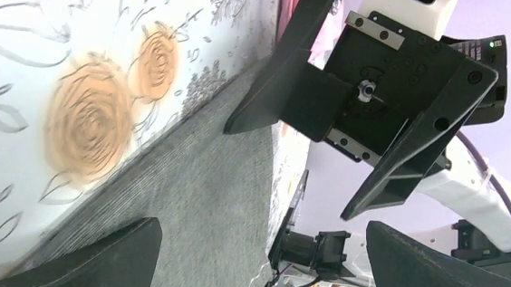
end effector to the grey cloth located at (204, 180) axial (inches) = 2.0
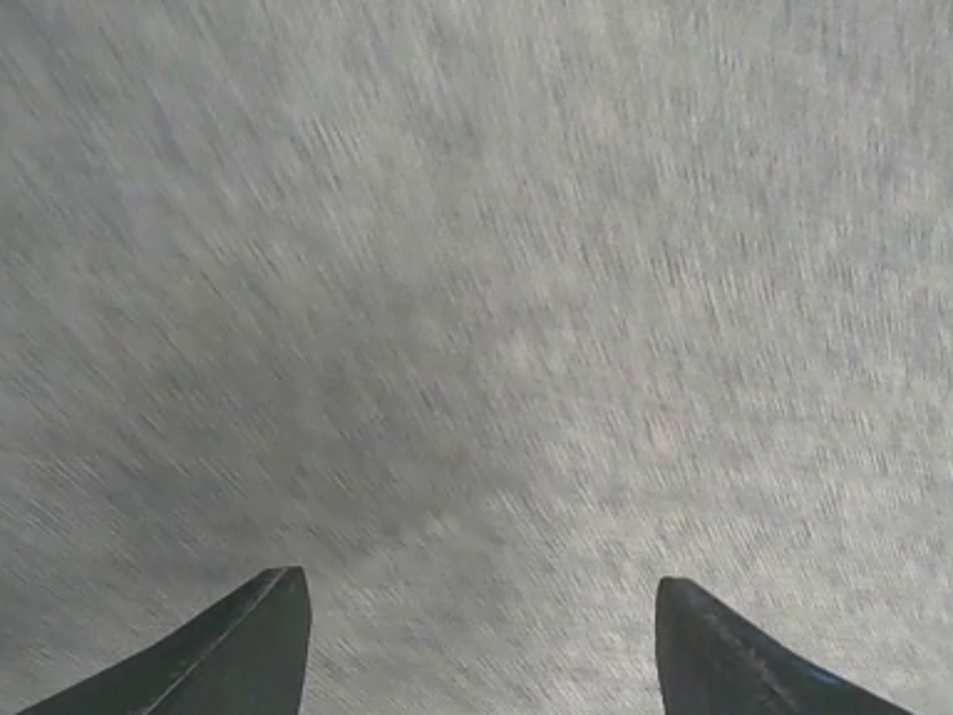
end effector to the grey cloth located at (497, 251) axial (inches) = 1.8
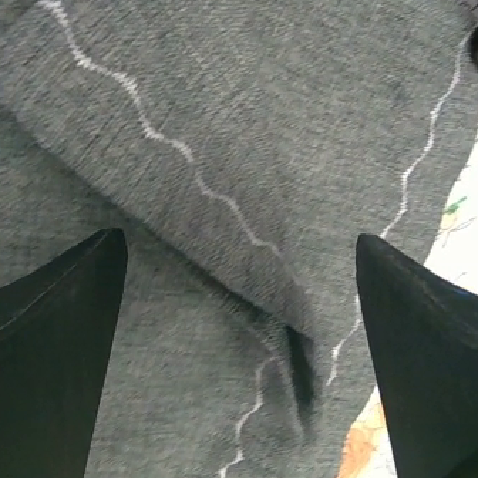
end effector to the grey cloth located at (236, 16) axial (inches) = 1.7
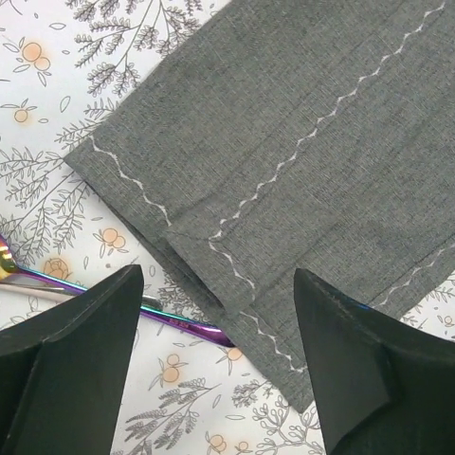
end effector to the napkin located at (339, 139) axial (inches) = 5.4
